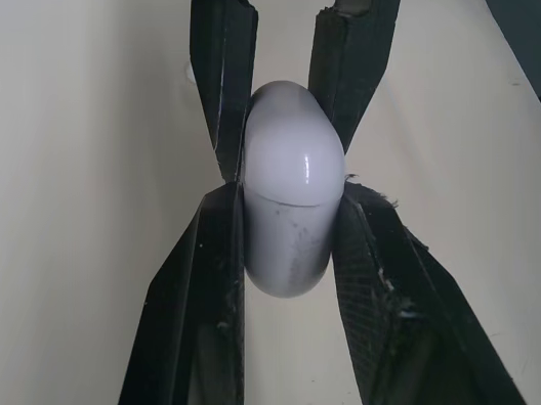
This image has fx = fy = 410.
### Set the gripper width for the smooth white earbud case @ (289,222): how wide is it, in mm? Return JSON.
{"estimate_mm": 19}

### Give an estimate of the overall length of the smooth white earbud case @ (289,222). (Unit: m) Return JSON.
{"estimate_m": 0.047}

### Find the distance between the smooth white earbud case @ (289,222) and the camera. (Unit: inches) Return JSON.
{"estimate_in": 3.0}

